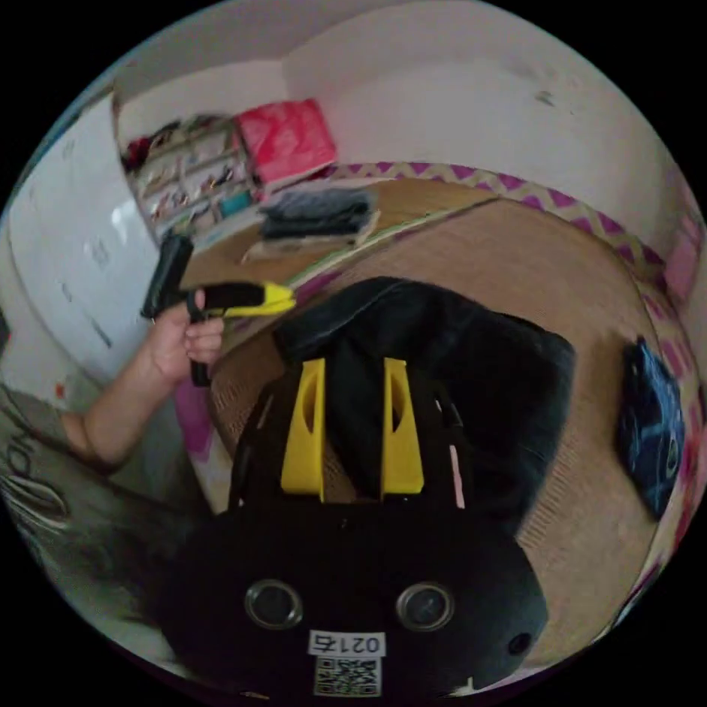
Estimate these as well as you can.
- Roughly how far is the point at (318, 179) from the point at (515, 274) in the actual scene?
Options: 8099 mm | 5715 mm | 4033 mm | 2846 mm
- 2846 mm
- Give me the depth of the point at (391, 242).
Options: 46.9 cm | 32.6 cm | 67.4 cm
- 67.4 cm
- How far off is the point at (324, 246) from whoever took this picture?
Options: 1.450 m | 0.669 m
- 0.669 m
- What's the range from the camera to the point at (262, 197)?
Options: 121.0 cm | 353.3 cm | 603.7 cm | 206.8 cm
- 206.8 cm
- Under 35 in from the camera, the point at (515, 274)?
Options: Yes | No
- Yes
